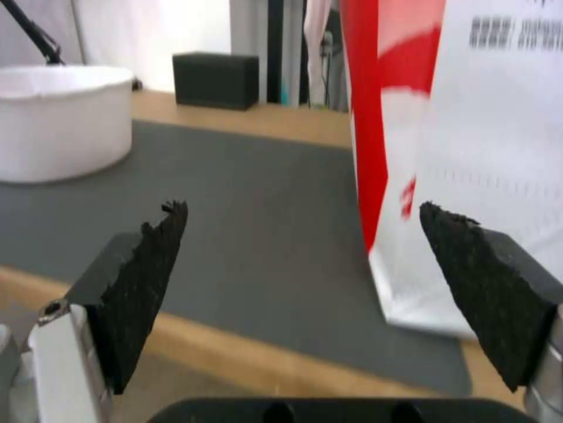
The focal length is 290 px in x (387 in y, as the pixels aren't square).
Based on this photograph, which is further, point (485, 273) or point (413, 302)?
point (413, 302)

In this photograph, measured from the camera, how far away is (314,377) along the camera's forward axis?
0.690ft

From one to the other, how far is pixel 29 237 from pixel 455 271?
38.2 cm

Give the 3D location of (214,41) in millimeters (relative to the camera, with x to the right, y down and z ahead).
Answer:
(-199, -372, 838)

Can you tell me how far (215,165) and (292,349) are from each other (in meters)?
0.30

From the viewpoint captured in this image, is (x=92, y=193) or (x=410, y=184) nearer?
(x=410, y=184)

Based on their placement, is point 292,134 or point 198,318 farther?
point 292,134

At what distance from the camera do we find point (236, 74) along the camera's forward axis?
0.73 meters

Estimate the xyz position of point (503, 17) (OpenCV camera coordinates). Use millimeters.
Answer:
(122, -80, 158)

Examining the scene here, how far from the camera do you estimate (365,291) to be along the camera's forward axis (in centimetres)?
26.7

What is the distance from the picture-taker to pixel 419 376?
206 mm

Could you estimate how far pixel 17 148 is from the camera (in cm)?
35.7

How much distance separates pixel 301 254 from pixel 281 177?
154 millimetres

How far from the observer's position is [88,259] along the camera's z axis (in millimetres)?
280

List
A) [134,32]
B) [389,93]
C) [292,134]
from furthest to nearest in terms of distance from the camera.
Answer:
[134,32]
[292,134]
[389,93]

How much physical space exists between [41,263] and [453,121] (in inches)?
14.16

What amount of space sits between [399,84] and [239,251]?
19.1 cm

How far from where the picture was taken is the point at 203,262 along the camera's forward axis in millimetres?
286

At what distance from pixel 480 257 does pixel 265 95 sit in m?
1.01

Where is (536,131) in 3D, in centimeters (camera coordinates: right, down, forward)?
(15.0, -3.5, 16.9)

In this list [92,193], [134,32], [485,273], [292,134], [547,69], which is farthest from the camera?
[134,32]

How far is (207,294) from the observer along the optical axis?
25.6 centimetres

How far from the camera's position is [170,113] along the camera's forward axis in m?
0.70
